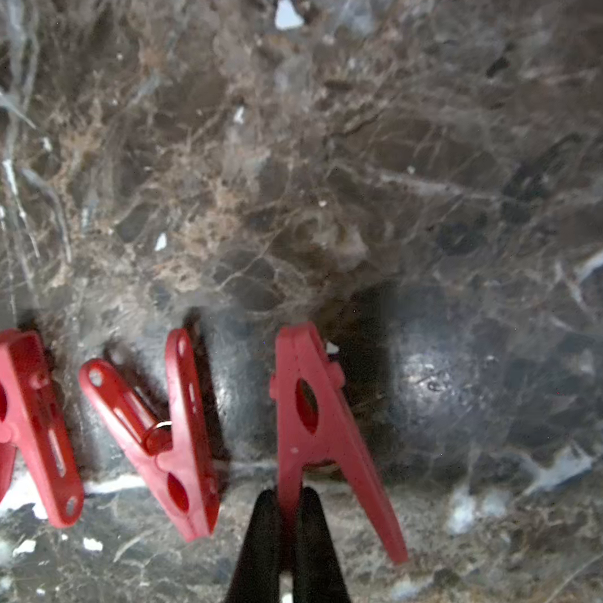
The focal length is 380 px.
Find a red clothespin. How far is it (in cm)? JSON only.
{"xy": [317, 430], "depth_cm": 8.3}
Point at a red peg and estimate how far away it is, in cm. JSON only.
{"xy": [19, 418], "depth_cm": 10.5}
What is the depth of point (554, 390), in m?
0.104
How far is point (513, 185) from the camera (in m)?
0.095
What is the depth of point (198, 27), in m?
0.094
